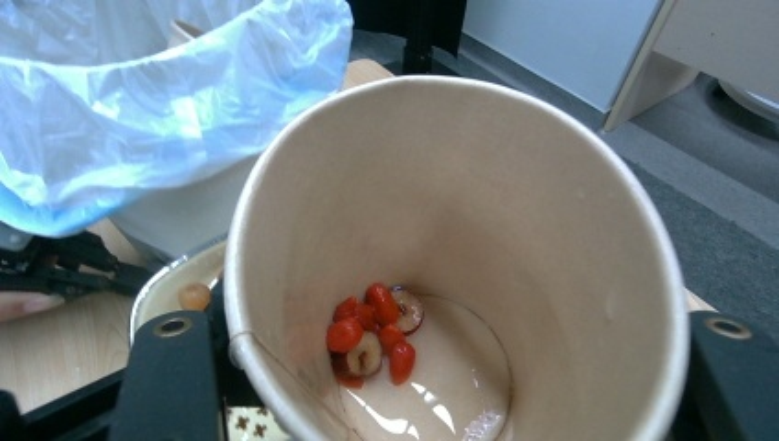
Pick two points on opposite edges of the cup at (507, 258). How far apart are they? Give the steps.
True size ≈ 7.7 cm
Opposite edges: (226, 258), (675, 258)
Size in pixels = 675 - 226 = 449 px
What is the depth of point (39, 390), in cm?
32.9
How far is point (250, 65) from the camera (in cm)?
23.9
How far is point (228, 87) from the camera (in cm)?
22.7
